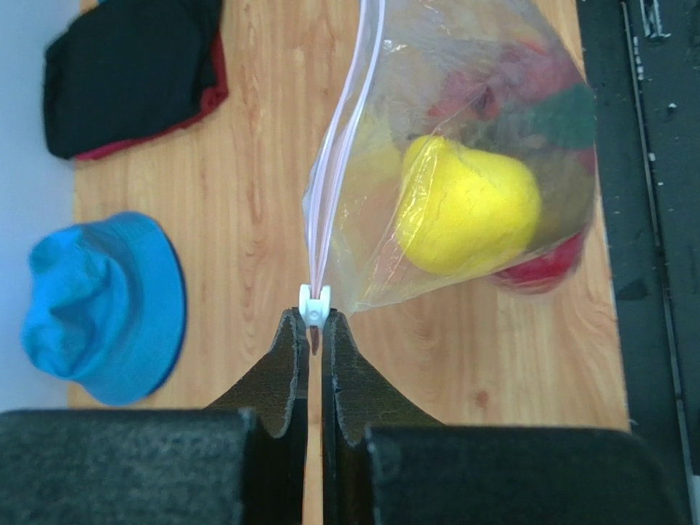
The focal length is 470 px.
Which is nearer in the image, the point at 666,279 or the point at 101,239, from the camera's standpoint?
the point at 666,279

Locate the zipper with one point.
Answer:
[345,142]

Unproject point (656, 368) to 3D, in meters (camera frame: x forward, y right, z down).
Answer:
(0.408, 0.255, 0.089)

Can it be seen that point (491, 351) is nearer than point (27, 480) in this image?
No

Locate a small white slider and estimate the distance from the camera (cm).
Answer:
(316, 304), 13.8 cm

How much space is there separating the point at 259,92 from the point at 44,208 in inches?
14.54

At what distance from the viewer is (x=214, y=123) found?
612 millimetres

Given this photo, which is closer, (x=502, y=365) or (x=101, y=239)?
(x=502, y=365)

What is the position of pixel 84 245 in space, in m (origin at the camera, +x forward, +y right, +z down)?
(0.532, -0.311, -0.020)

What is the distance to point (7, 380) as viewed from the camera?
1.942 feet

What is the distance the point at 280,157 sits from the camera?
22.25 inches

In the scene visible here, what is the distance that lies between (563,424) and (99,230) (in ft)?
1.836

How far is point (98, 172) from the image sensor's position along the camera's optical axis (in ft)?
2.264

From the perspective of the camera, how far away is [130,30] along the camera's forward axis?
2.061ft

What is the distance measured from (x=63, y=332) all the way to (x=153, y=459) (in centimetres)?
57.7

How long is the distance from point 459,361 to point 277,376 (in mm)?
392

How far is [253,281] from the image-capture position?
22.09 inches

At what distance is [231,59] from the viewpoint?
2.008 feet

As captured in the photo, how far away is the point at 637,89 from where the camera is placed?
42.6 cm
